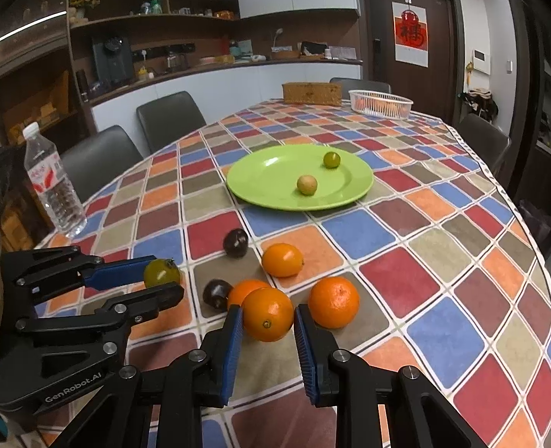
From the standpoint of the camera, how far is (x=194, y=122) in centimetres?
116.4

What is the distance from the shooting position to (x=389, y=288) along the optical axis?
7.69 inches

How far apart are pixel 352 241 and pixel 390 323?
0.337 ft

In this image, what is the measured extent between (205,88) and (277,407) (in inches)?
64.65

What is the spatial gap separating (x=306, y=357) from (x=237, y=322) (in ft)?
0.120

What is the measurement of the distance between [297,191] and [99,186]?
79.7 cm

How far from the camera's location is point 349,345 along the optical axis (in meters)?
0.157

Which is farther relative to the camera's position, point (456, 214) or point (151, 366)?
point (456, 214)

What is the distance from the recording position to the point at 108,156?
2.419 ft

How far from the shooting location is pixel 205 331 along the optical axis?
0.175 meters

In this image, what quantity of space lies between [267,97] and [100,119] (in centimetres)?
157.6

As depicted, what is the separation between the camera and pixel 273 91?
193.6 cm

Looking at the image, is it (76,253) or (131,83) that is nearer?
(76,253)

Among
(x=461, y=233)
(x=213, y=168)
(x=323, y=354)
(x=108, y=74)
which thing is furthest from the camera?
(x=108, y=74)

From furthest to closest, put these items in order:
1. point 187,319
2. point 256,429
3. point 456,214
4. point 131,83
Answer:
1. point 131,83
2. point 456,214
3. point 187,319
4. point 256,429

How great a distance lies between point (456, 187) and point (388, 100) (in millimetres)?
477

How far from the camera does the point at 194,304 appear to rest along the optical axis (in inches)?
7.80

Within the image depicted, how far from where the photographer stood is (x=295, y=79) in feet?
5.904

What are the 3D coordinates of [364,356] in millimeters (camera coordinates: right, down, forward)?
(68, 98, 148)

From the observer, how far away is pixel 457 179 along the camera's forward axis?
14.45 inches

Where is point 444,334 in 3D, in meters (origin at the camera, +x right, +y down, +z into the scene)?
(0.148, 0.090, 0.148)

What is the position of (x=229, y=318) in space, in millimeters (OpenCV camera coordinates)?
(-22, 44, 103)

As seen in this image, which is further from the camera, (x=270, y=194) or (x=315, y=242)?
(x=270, y=194)
